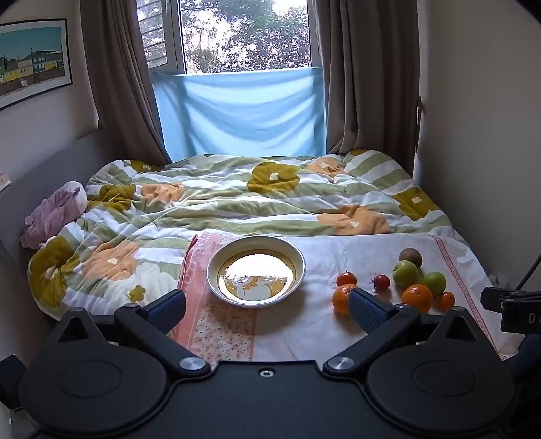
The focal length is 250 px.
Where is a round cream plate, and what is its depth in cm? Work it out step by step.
Position in the image: (254, 272)
Edge pixels: (206, 271), (304, 271)
Size in pixels = 304 - 206 = 98 px
Actual size ~ 19.7 cm
Depth = focal length * actual size / size in pixels = 250 * 19.7 / 98 = 50.3 cm
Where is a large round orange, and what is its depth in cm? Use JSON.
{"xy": [418, 296], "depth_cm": 38.4}
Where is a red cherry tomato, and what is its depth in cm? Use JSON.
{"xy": [344, 278], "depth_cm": 45.9}
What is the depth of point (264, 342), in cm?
39.6
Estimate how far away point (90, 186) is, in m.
1.147
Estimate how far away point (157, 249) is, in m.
0.922
